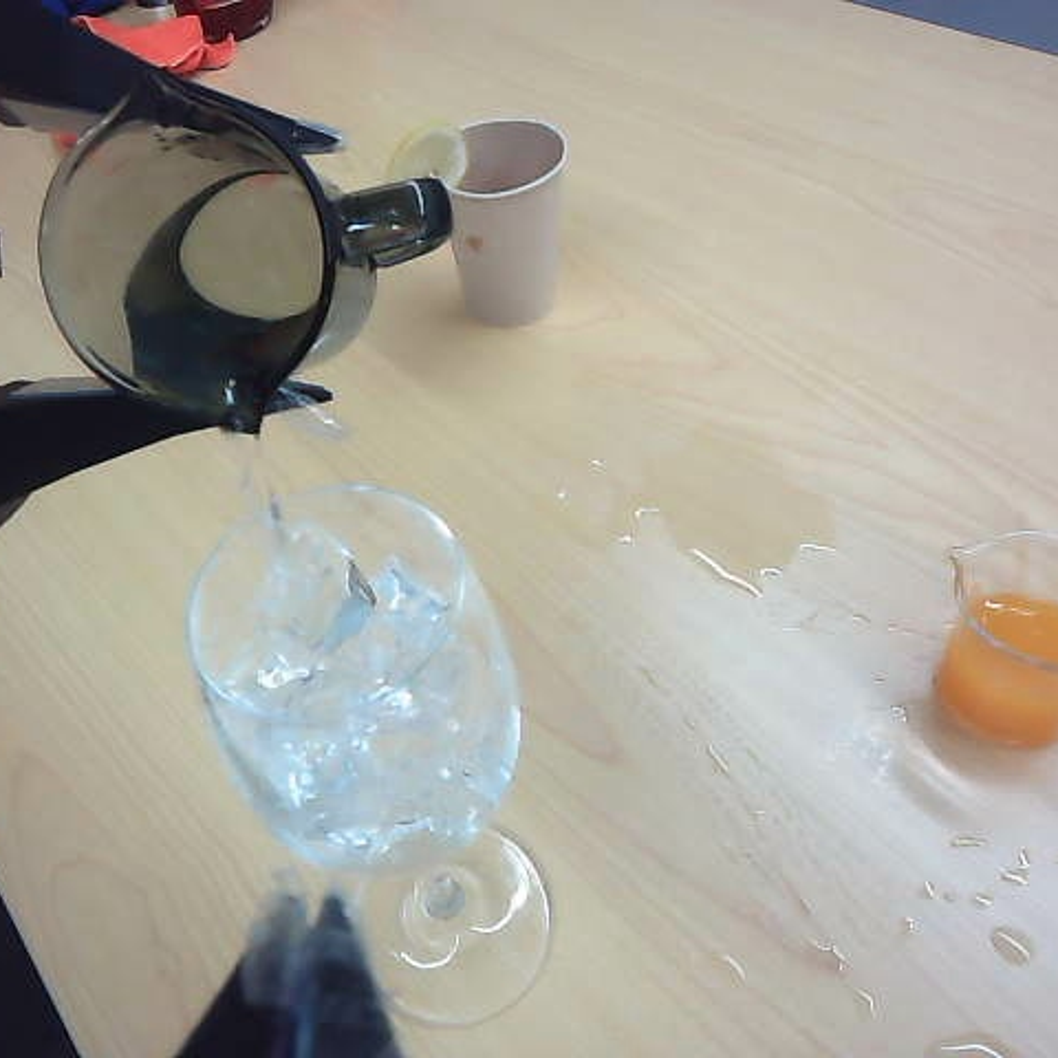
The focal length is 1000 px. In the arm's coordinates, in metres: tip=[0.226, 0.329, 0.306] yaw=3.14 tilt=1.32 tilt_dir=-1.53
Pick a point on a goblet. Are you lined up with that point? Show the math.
Goblet: pixel (353, 686)
Going straight down, the gripper lands: below the picture
Offset right in the picture: about -0.022 m
Offset up in the picture: about 0.101 m
Picture right, in the arm's axes = (cos(yaw), sin(yaw)) = (cos(3.14), sin(3.14)) = (-1.000, 0.002)
Picture up, in the arm's axes = (-sin(yaw), cos(yaw)) = (-0.002, -1.000)
Move = offset right * picture right + offset up * picture up = -0.022 * (-1.000, 0.002) + 0.101 * (-0.002, -1.000) = (0.022, -0.101) m
New position = tip + move = (0.226, 0.329) + (0.022, -0.101) = (0.248, 0.228) m
Length of the move = sqrt(0.022^2 + (-0.101)^2) = 0.103 m
Lined up (within 0.02 m)? 0.103 >= 0.02, so no
